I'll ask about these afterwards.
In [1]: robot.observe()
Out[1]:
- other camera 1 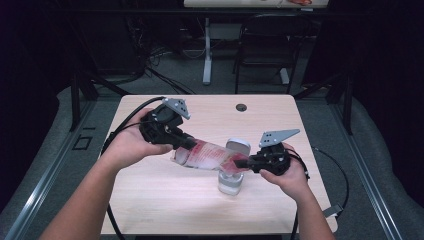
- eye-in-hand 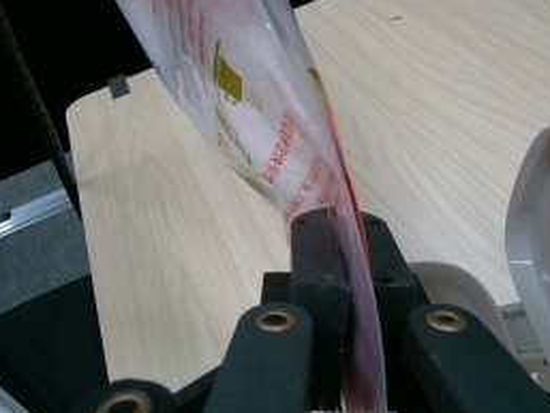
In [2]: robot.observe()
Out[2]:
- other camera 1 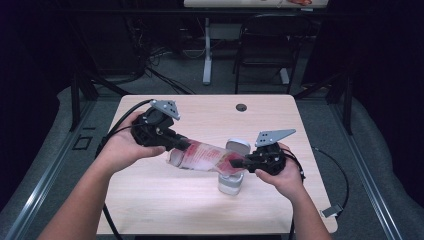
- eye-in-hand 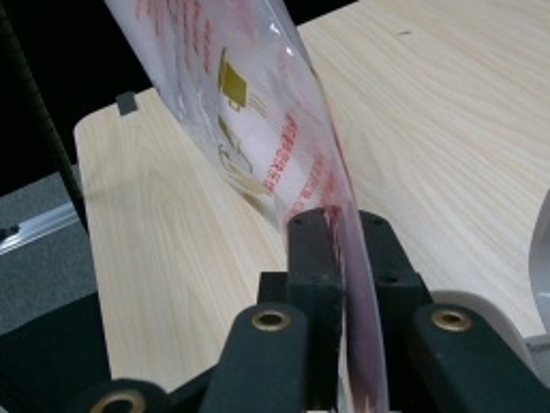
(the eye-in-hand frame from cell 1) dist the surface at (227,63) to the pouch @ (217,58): 6 mm
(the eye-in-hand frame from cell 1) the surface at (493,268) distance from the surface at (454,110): 163 mm
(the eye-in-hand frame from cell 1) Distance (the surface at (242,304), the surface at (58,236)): 1142 mm
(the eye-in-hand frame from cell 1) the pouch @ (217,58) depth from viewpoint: 140 mm
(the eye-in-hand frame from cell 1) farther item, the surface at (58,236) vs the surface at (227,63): the surface at (58,236)
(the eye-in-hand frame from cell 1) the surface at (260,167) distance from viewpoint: 165 mm
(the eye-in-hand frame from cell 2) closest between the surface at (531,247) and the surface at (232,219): the surface at (531,247)
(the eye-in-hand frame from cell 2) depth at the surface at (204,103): 152 mm
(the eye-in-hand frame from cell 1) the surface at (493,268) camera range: 293 mm
